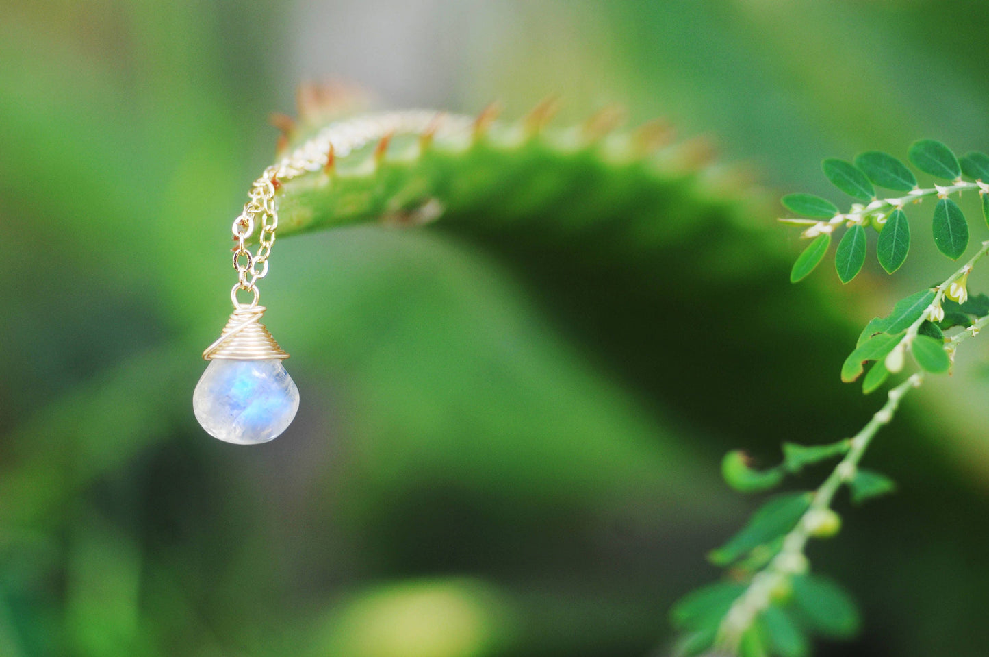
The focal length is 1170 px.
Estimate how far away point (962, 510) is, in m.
0.141
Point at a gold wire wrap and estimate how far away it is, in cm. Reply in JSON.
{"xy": [246, 338], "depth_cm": 11.4}
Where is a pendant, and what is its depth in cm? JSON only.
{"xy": [246, 383], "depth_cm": 11.2}
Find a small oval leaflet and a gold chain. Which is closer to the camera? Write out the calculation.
Small oval leaflet: at (764, 527), depth ≈ 9.5 cm
Gold chain: at (313, 164), depth ≈ 11.6 cm
Compare the depths: 9.5 < 11.6
Closer: small oval leaflet
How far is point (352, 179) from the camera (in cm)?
10.6
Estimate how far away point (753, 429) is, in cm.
14.3
